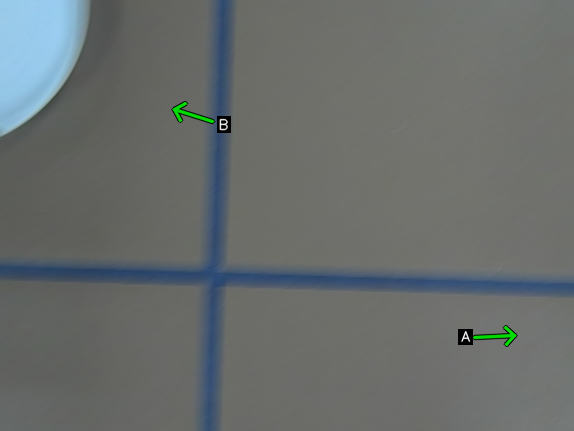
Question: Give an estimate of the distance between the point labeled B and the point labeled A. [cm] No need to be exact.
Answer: 29

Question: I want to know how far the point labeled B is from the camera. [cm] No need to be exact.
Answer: 40

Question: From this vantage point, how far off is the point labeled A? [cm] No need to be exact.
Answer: 41

